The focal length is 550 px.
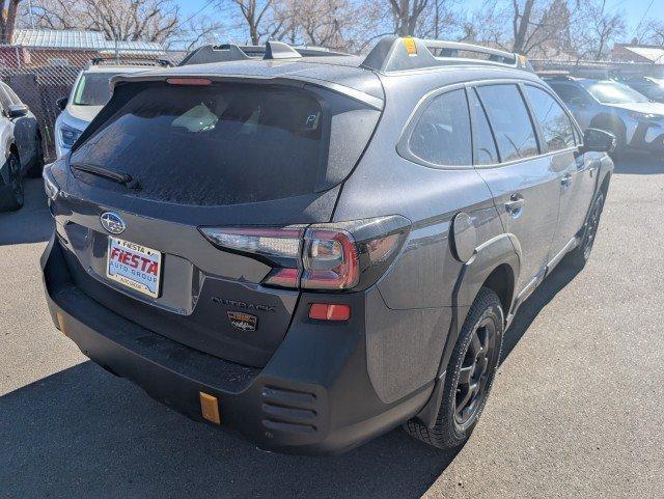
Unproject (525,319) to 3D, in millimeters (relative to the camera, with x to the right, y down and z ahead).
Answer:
(1508, 542, 4289)

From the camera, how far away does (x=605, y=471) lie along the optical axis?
8.74 feet

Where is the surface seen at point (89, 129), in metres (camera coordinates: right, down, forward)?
(-1.22, -0.61, 2.77)

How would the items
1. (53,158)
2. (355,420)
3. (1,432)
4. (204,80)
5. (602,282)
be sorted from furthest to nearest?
1. (53,158)
2. (602,282)
3. (1,432)
4. (204,80)
5. (355,420)

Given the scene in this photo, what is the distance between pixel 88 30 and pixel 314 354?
40.0 m

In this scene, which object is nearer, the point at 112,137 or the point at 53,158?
the point at 112,137

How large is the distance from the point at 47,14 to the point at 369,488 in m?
43.3

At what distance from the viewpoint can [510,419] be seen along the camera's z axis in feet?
10.0

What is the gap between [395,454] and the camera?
2.74m

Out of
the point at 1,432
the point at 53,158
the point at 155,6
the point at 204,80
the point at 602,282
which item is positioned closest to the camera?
the point at 204,80

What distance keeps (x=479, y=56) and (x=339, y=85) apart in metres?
15.6

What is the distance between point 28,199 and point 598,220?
7212 millimetres

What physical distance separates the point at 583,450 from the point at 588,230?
292 centimetres

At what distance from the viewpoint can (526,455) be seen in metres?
2.76

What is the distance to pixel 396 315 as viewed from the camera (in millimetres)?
1979

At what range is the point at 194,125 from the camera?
2.34 m

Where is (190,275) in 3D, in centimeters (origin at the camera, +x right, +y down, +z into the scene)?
(-52, 10, 203)

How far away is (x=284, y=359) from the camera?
1.85 metres

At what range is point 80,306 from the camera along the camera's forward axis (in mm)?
2508

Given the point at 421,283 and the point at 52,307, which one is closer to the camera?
the point at 421,283

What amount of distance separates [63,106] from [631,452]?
8.28 m

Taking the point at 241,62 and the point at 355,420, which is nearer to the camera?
the point at 355,420

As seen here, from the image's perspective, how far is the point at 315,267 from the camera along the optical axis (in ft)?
5.97
